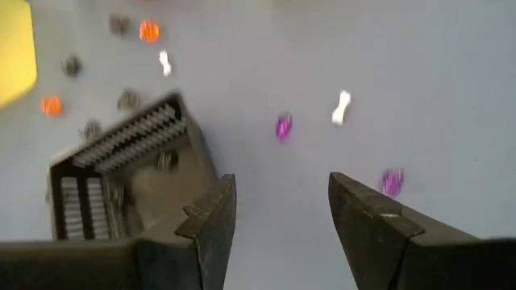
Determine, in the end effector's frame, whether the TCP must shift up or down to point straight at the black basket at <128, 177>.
down

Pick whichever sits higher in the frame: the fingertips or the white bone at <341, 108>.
The white bone at <341, 108>

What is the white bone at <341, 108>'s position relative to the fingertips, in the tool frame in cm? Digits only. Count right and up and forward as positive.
+6.3, +0.6, +12.9

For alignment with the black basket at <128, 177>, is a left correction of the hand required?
Yes

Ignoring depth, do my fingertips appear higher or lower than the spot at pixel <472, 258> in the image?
Higher

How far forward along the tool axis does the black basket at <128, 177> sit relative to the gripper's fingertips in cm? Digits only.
15.7

